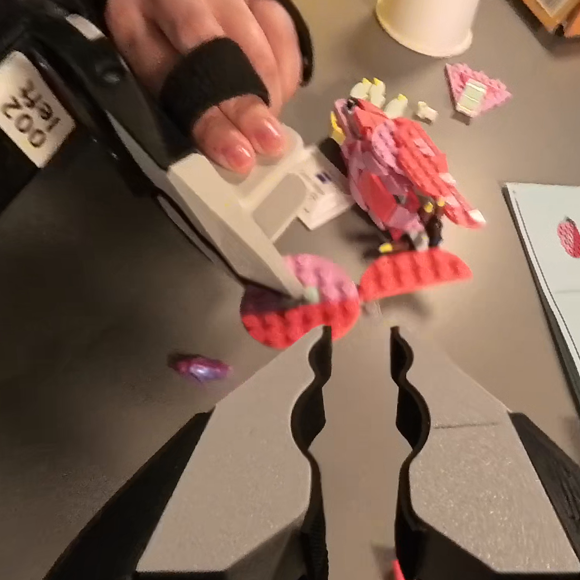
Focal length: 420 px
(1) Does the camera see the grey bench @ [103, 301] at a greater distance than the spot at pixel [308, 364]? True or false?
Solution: True
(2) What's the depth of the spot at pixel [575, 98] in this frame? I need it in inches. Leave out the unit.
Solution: 15.5
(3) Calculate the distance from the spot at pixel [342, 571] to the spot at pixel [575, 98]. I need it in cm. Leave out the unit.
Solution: 44.7
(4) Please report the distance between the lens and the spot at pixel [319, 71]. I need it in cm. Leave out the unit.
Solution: 37.7
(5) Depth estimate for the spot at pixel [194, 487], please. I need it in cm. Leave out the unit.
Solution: 7.6
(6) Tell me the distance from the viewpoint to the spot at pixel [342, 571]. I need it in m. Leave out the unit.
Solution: 0.182
